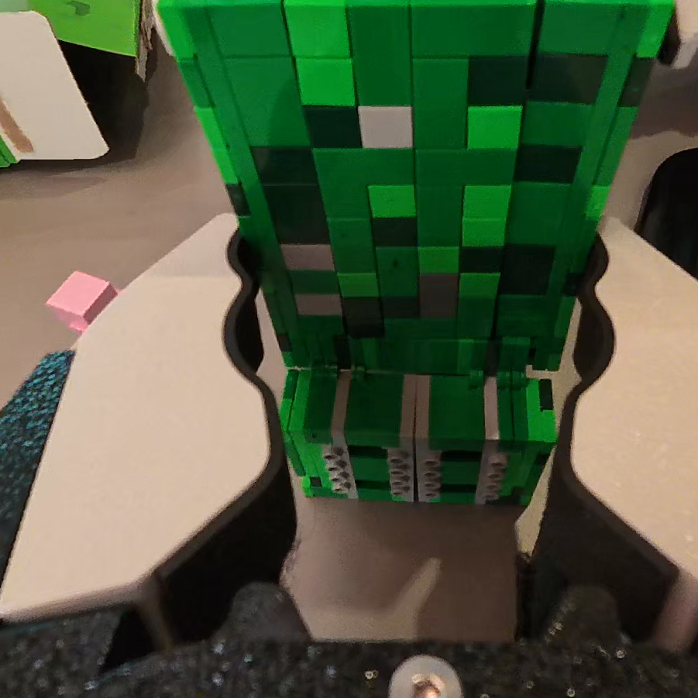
Say how far the pink brick at (80, 298) is from the point at (479, 177). (in cm) A rough figure will do. Say it as you would aloud.
Answer:
fourteen centimetres
Say how far the point at (477, 105) is from the point at (226, 632). (in cm) A rough figure will do. Say it as you would aloud.
Answer:
seven centimetres
Say how far the point at (316, 5) is from the point at (431, 594). (in cm) A rough figure will do. Say it as you would aloud.
Answer:
fifteen centimetres
Say how far the point at (195, 347) is from the point at (541, 435). (in cm) A rough figure will do. Say it as you would aloud.
Answer:
eight centimetres
Quick one: the pink brick at (80, 298) nearer the lens than the point at (477, 105)?
Answer:
no
